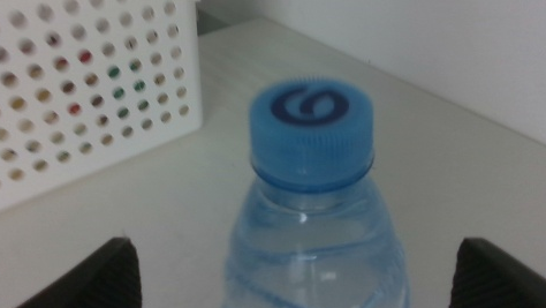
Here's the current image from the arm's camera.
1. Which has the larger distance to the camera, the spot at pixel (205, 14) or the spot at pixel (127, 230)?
spot at pixel (205, 14)
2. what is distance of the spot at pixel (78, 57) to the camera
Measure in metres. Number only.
0.338
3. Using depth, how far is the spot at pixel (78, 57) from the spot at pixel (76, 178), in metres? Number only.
0.095
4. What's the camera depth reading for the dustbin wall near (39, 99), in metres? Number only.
0.336
